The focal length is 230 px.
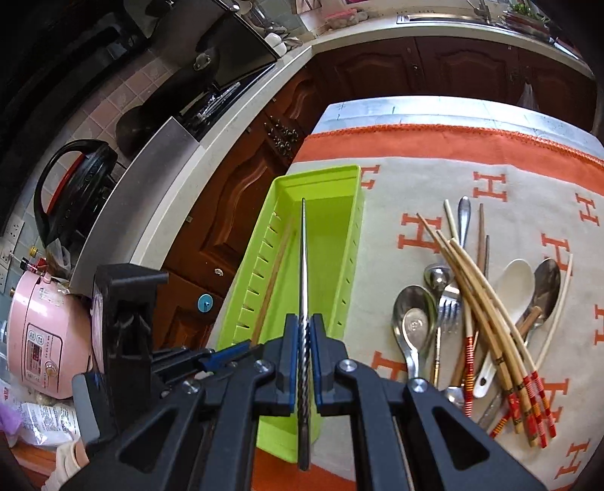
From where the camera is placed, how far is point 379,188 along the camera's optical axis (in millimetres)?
268

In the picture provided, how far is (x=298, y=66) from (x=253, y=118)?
11.48 inches

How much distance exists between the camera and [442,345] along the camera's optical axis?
0.165m

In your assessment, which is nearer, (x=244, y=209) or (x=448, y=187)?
(x=448, y=187)

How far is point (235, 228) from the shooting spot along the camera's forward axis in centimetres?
46.5

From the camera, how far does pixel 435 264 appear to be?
199 mm

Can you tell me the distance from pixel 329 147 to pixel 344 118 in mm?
103

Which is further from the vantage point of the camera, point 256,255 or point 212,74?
point 212,74

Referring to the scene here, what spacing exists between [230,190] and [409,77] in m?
0.690

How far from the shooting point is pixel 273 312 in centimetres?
25.7

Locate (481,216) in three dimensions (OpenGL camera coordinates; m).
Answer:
(0.190, 0.047, -0.190)

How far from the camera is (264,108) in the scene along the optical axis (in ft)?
1.493

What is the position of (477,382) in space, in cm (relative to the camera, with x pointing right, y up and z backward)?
(14.0, -9.8, -12.6)

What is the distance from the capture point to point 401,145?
0.931 feet

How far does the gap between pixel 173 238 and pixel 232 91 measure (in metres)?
0.525

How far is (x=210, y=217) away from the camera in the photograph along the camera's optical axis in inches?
16.02
